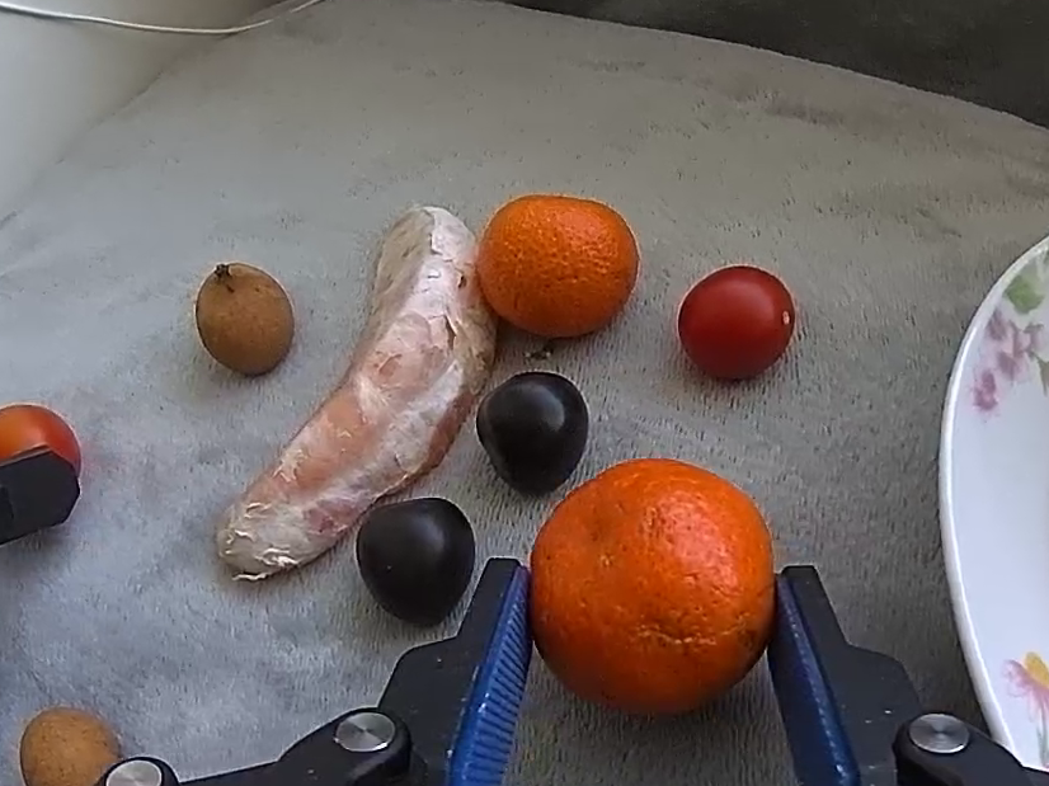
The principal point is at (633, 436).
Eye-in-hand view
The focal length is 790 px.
Operator: What would the coordinates of the peeled pomelo segment be in the camera's reference frame (x right, y down, z forward), in centimeters?
Robot: [-5.6, 0.5, 15.6]
Operator: Along the camera axes (x right, y down, z forward), how far is the mandarin from the camera in each direction? Give signed values in centimeters.
Robot: [0.2, 2.7, 10.5]
